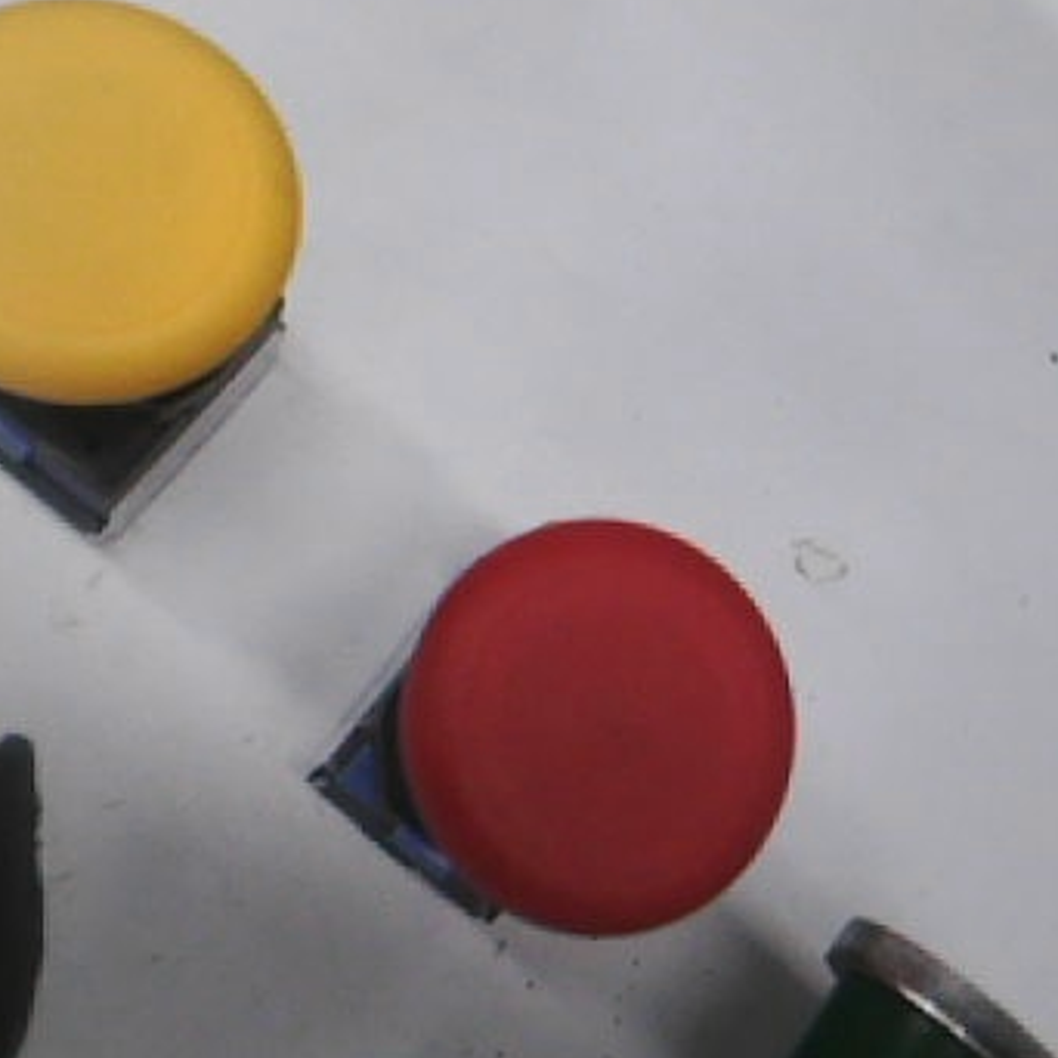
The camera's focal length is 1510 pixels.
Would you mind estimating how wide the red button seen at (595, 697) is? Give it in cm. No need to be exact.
approx. 4 centimeters
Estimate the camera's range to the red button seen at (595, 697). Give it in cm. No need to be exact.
approx. 14 centimeters
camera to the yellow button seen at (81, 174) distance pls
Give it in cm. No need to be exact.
approx. 14 centimeters
